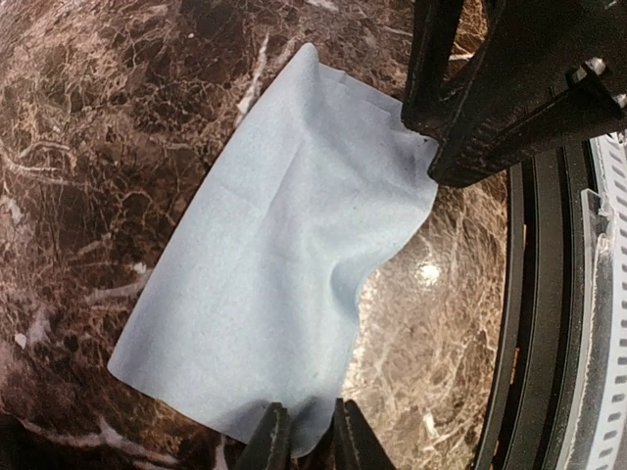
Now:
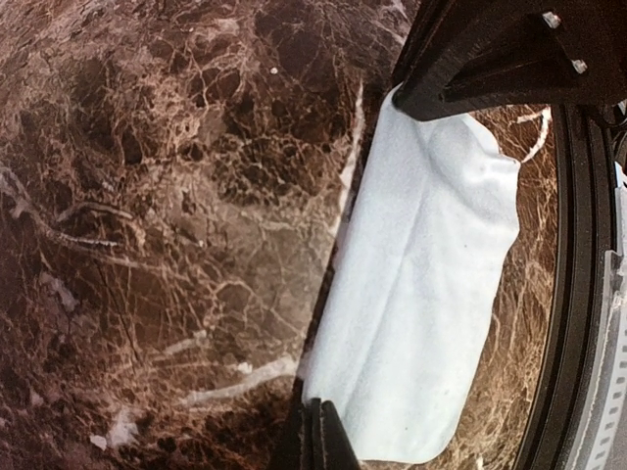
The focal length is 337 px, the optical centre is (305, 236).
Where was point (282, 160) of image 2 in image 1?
[188, 97]
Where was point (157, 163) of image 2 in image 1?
[92, 109]
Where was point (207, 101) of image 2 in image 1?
[135, 63]
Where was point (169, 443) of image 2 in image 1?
[73, 341]
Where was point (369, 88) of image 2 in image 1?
[274, 39]
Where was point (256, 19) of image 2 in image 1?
[183, 2]
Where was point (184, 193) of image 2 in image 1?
[109, 127]
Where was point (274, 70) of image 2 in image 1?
[191, 35]
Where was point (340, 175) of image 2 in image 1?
[238, 104]
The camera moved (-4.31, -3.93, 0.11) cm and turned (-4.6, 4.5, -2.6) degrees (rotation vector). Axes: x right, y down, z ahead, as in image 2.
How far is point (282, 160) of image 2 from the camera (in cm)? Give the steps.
Match in image 1: (188, 97)
Lens distortion: too large to triangulate
Depth by eye ≈ 10.5 cm
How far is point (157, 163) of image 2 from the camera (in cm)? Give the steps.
Match in image 1: (92, 109)
Lens distortion: too large to triangulate
Depth by eye ≈ 9.5 cm
